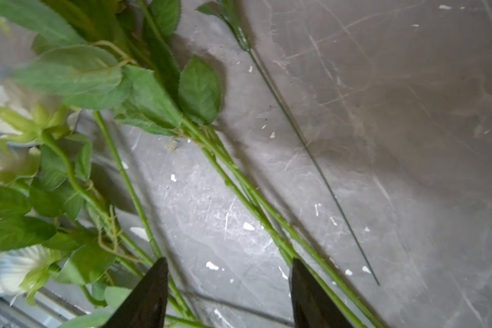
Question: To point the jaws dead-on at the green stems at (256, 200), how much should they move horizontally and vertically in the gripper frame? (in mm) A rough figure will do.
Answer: right: 25 millimeters, down: 25 millimeters

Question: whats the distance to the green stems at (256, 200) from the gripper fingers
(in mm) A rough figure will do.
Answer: 83 millimeters

